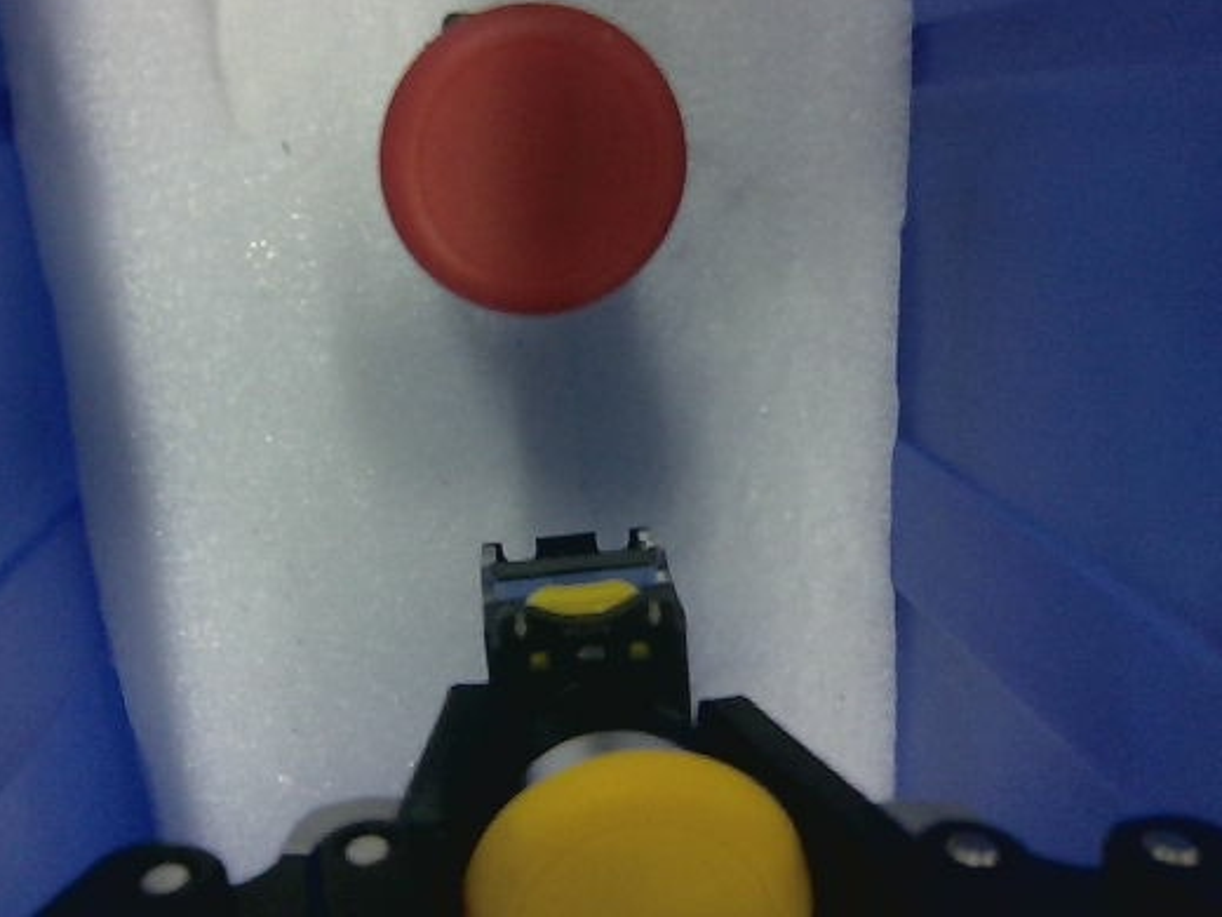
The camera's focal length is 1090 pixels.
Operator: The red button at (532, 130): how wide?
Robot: 3.8 cm
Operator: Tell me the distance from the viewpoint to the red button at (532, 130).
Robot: 13.4 cm
